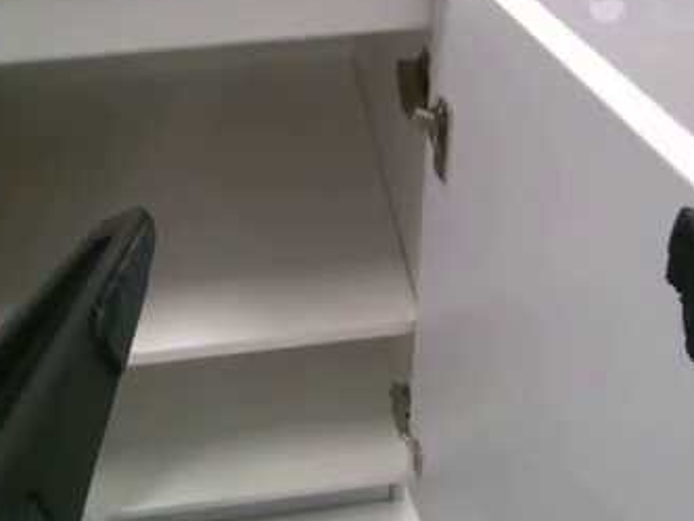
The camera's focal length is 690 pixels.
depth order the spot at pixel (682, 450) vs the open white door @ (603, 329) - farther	open white door @ (603, 329)
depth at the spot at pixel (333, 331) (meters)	0.615
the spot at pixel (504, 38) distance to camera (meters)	0.328
